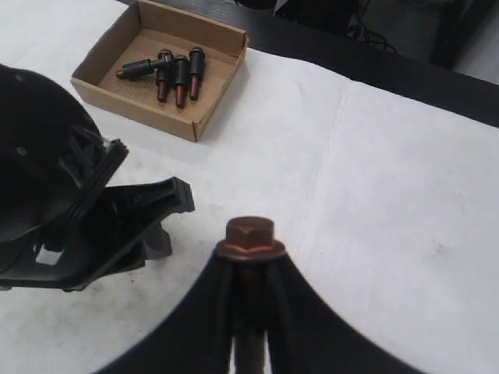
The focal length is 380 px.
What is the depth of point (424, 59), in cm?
149.0
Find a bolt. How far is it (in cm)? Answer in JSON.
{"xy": [250, 234], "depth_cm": 11.1}
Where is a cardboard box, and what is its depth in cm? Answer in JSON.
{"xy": [136, 111], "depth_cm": 43.2}
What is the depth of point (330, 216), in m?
0.411
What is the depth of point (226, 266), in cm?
10.1
